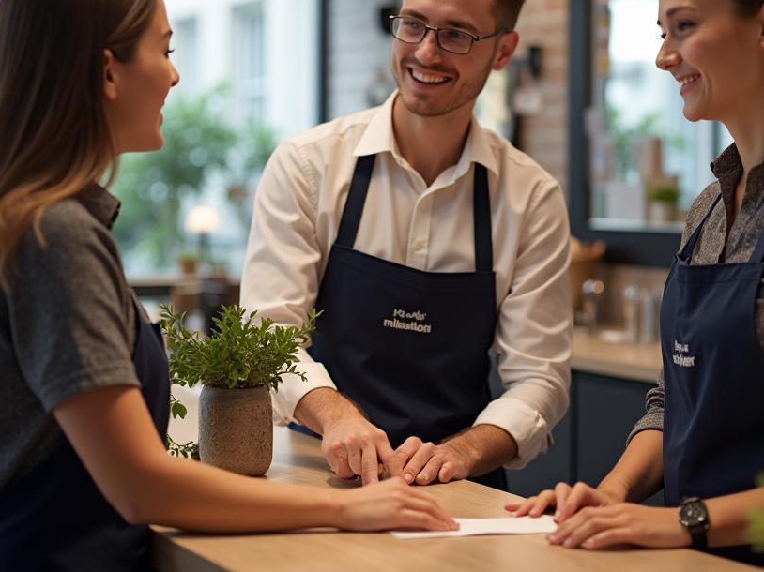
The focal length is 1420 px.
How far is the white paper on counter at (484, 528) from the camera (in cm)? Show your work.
Edge pixels: (393, 533), (556, 528)
Physical size ≈ 23.3 cm
Size in the image = √((556 - 393)² + (533 - 528)²) = 163 px
Distance = focal length · physical size / size in the image = 1420 · 23.3 / 163 = 203.0 cm
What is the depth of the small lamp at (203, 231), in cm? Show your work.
Edge pixels: (213, 207), (199, 261)
Physical size ≈ 28.7 cm
Size in the image = √((213 - 199)² + (261 - 207)²) = 56 px
Distance = focal length · physical size / size in the image = 1420 · 28.7 / 56 = 727.8 cm
